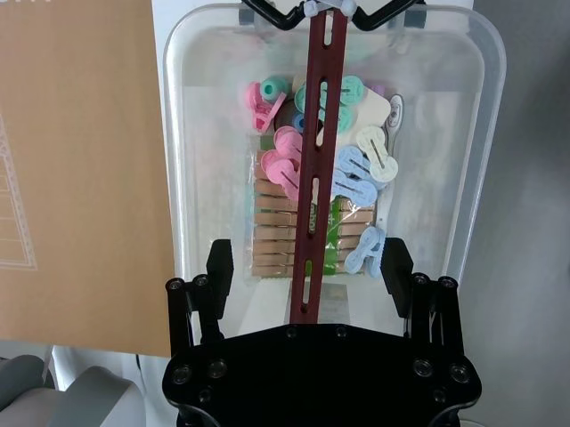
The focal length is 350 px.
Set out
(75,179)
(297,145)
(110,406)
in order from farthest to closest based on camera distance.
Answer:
(110,406)
(75,179)
(297,145)

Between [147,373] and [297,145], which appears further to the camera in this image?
[147,373]

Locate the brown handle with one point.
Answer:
[316,170]

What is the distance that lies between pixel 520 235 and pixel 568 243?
0.407 ft

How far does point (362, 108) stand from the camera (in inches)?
12.92

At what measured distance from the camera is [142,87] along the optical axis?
404mm

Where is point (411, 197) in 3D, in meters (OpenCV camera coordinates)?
(0.135, -0.017, 0.368)

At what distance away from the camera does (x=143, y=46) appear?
15.31 inches

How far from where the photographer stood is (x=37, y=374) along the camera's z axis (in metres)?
0.63

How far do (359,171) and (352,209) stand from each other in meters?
0.04

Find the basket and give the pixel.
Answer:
(191, 178)

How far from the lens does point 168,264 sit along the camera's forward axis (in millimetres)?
476

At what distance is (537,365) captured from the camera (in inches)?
39.95

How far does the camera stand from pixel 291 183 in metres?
0.34

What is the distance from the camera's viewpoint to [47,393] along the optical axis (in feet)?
2.00

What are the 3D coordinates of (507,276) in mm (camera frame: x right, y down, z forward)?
(645, 179, 997)

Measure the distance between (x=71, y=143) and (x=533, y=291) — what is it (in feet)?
3.83

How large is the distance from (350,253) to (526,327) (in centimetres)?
94.3

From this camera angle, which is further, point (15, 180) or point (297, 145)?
point (15, 180)
